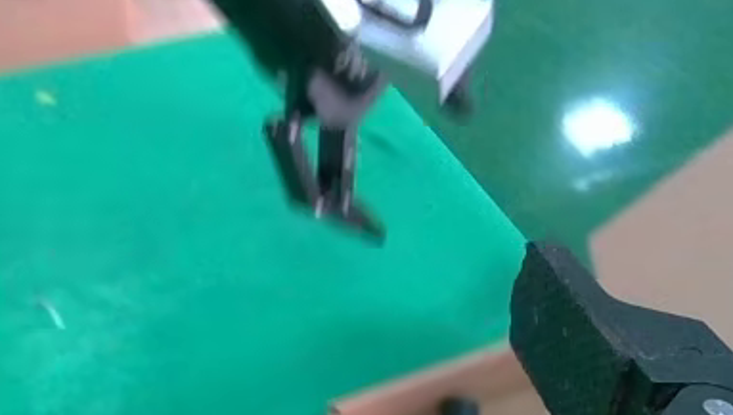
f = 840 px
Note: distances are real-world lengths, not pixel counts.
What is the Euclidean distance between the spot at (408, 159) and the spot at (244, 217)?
Roughly 0.170m.

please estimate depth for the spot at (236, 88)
It's 0.813m away.

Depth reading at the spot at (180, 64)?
Approximately 0.830m.

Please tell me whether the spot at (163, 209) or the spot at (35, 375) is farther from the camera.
The spot at (163, 209) is further away.

